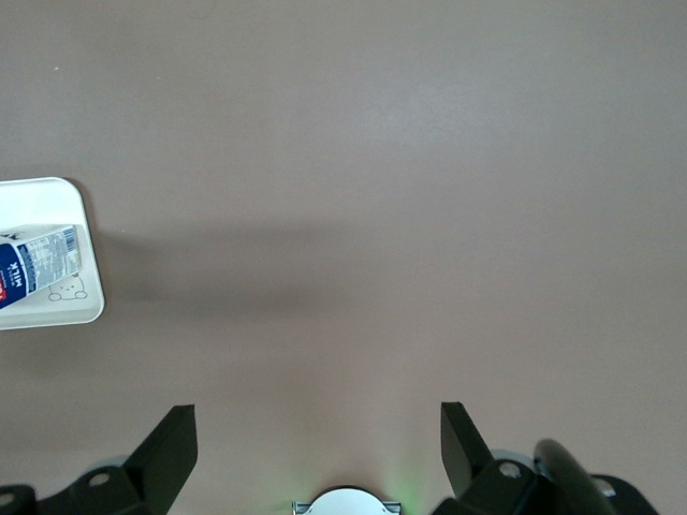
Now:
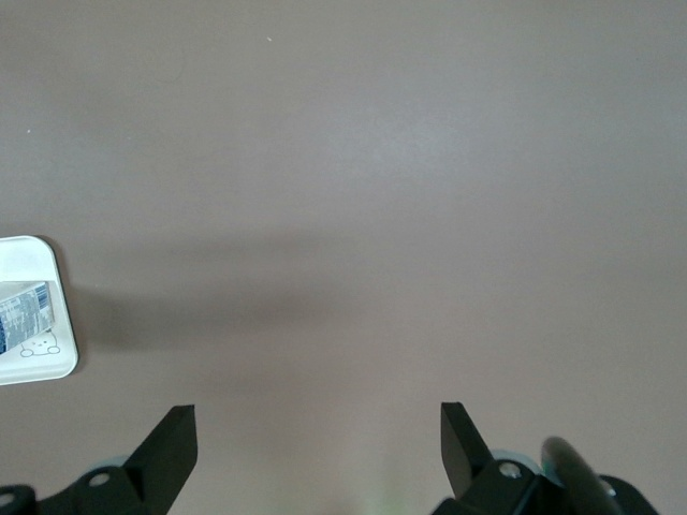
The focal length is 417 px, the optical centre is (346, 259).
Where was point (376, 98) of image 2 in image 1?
[416, 41]
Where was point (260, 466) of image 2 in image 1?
[281, 419]
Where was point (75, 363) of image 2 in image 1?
[101, 309]
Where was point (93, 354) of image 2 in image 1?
[118, 301]
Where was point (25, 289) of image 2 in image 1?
[53, 230]
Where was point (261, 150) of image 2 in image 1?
[293, 95]
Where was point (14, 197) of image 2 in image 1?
[42, 138]
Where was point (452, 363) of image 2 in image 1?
[481, 324]
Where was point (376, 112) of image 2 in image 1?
[415, 56]
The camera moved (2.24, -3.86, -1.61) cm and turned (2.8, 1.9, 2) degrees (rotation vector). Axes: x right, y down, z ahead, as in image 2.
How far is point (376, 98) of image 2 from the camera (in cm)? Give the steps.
In image 1: (416, 41)
Lens distortion: small
Corrected for the turn = (416, 41) rotated by (-2.8, -1.9, -2) degrees = (393, 65)
Disparity in y = 65 - 98 = -33 px
Pixels from centre = 65 - 259 = -194 px
Depth = (focal length × move down - pixels from centre × move ahead) / disparity = (417 × (-3.86) - (-194) × (-1.61)) / (-33) = (-1609.62 - 312.34) / (-33) = -1921.96 / (-33) = 58.2 cm
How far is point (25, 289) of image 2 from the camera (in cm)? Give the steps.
In image 1: (53, 230)
Lens distortion: small
Corrected for the turn = (53, 230) rotated by (-2.8, -1.9, -2) degrees = (32, 261)
Disparity in y = 261 - 289 = -28 px
Pixels from centre = 261 - 259 = 2 px
Depth = (focal length × move down - pixels from centre × move ahead) / disparity = (417 × (-3.86) - 2 × (-1.61)) / (-28) = (-1609.62 - (-3.22)) / (-28) = -1606.4 / (-28) = 57.4 cm
